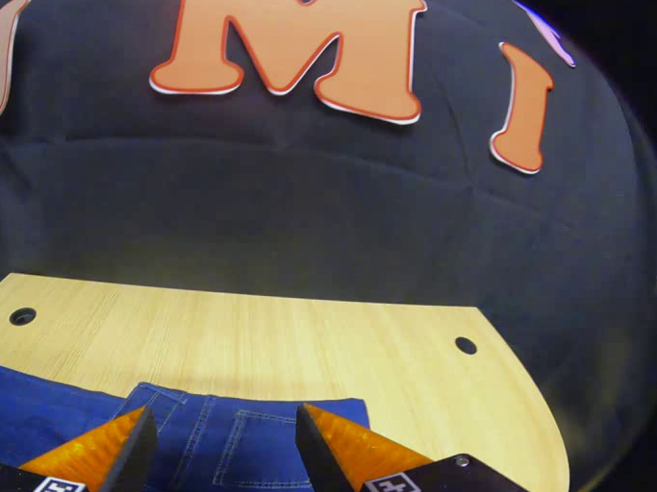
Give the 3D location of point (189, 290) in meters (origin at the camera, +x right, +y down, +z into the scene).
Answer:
(-0.267, 0.098, 0.550)

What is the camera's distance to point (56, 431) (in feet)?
0.578

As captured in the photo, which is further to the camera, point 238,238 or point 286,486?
point 238,238

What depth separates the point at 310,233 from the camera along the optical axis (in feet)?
1.669

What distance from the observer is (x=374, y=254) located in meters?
0.557

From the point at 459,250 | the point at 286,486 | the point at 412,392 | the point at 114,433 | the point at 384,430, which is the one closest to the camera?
the point at 114,433

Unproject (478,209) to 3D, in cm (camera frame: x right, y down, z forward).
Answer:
(28.5, -8.0, 52.2)

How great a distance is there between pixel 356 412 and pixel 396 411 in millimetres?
88

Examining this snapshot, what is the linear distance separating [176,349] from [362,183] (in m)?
0.414

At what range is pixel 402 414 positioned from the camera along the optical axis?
1.269 feet

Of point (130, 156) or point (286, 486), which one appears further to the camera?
point (130, 156)

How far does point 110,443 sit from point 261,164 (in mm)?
410

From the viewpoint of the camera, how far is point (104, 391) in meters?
0.289

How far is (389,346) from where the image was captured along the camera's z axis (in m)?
0.525

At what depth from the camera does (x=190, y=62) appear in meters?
0.304

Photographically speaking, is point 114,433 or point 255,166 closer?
point 114,433

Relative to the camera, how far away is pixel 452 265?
0.602 m

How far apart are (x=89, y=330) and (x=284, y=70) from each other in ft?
1.811

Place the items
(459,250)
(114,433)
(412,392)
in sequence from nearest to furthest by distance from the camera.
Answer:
1. (114,433)
2. (412,392)
3. (459,250)

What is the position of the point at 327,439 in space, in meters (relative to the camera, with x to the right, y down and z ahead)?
(0.007, 0.089, 0.106)

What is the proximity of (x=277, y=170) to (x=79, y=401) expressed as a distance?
17.53 inches

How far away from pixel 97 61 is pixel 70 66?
4.7 centimetres

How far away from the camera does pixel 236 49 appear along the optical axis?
0.307m
